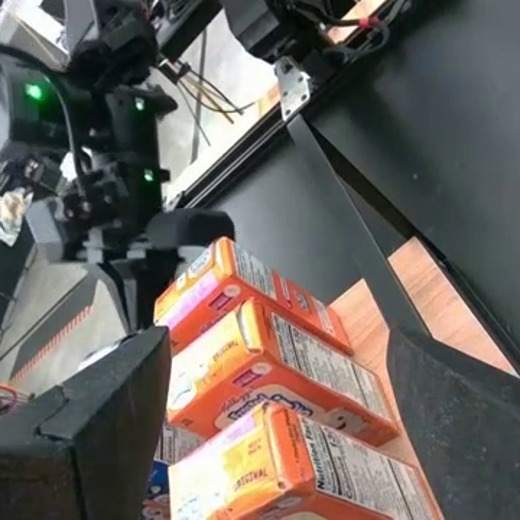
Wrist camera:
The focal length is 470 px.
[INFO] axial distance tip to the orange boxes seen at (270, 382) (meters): 0.11
